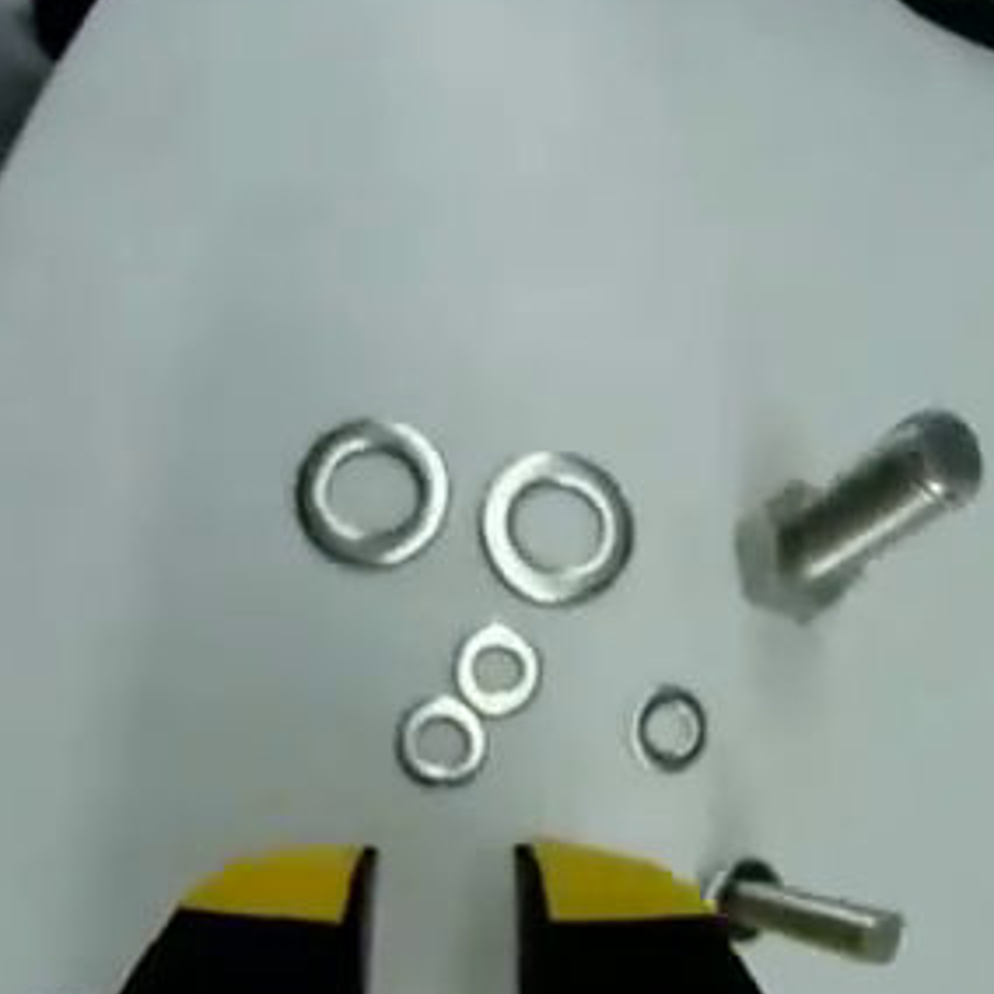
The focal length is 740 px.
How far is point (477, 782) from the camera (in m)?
0.147
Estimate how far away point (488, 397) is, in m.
0.176
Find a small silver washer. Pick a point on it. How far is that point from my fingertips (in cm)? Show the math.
Where the fingertips would meet: at (437, 861), depth ≈ 12.5 cm
Small silver washer: at (498, 638), depth ≈ 15.6 cm
Forward = object depth - fingertip depth = 15.6 - 12.5 = 3.1 cm
Right of the fingertips ≈ 1.4 cm
Down from the fingertips ≈ -3.7 cm
Total distance = sqrt(forward^2 + right^2 + down^2) = sqrt(3.1^2 + 1.4^2 + (-3.7)^2) = 5.0 cm
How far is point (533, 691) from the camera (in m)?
0.153
